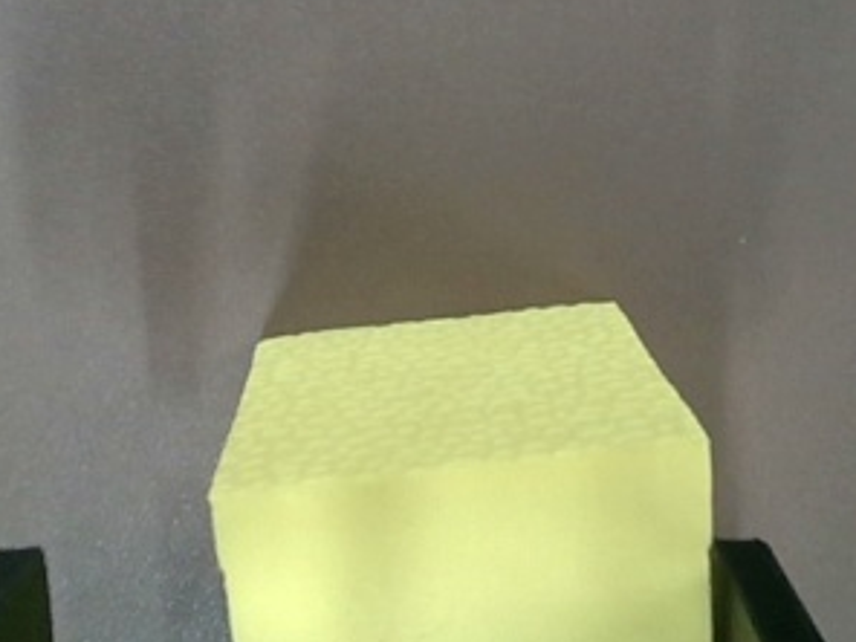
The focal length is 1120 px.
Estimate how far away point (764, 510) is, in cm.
19.8
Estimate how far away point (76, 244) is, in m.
0.182
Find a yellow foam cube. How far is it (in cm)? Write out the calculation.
Position in the image: (464, 504)
Endpoints: (231, 593), (707, 570)
Apparent span = sqrt((707 - 231)^2 + (593 - 570)^2) = 477 px
Physical span ≈ 5.6 cm
Distance from the camera = focal length * physical span / apparent span = 1120 * 5.6 / 477 = 13.1 cm
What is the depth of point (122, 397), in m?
0.187
